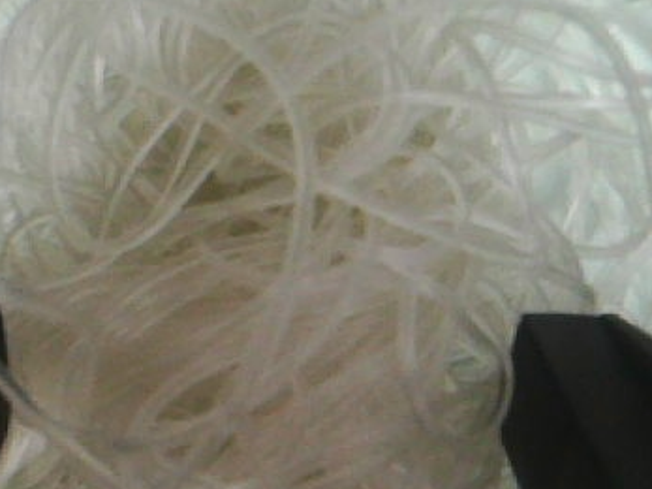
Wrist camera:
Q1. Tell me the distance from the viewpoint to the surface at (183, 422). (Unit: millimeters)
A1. Looks like 117 millimeters.

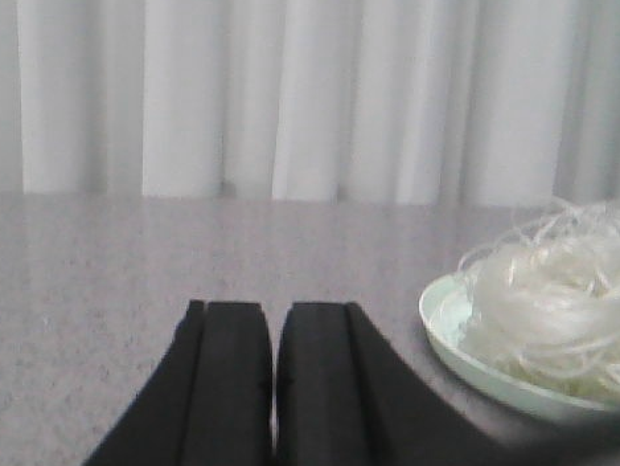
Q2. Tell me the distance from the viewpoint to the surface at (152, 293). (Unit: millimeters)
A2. Looks like 453 millimeters.

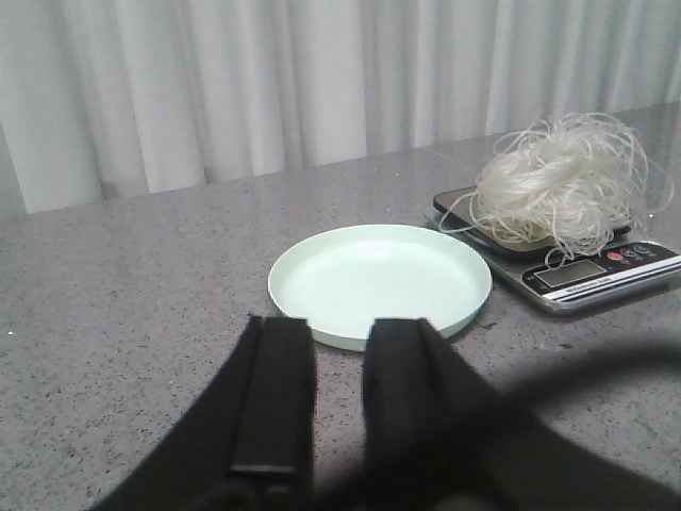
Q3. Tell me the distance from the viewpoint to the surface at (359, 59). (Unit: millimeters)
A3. Looks like 736 millimeters.

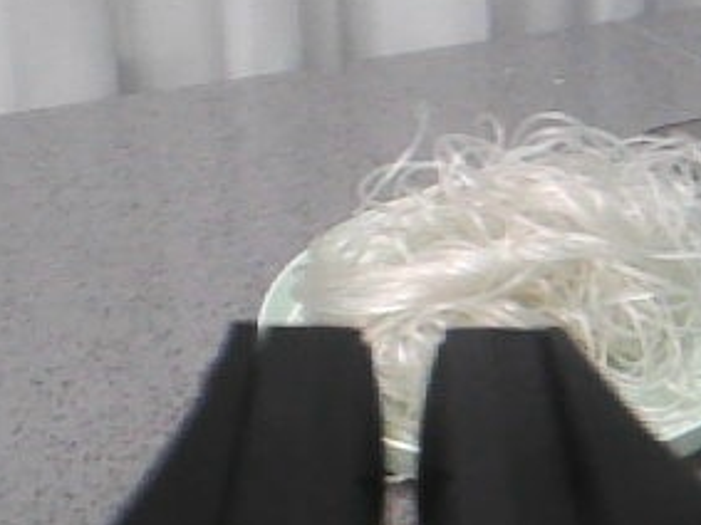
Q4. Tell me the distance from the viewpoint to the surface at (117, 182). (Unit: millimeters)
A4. Looks like 619 millimeters.

